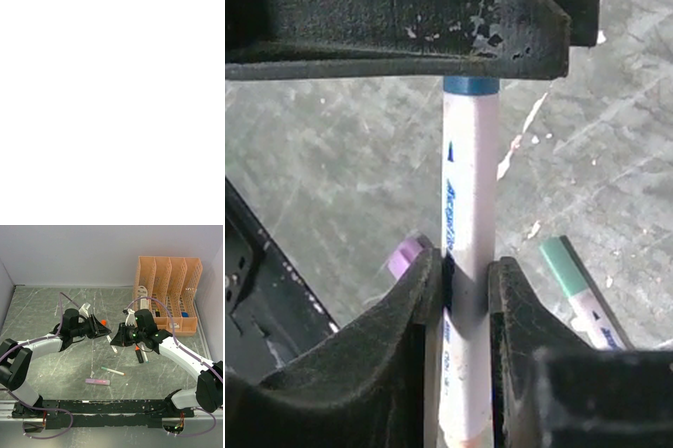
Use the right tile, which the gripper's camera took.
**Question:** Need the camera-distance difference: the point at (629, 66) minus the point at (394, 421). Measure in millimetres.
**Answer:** 202

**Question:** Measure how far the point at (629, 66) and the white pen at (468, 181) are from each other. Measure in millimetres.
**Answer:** 177

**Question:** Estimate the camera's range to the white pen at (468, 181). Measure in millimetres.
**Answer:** 132

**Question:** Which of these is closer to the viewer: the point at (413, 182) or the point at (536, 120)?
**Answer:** point at (536, 120)

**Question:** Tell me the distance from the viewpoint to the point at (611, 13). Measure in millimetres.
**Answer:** 279

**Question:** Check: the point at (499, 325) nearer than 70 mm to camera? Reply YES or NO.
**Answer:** NO.

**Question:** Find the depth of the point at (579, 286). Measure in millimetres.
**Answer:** 302

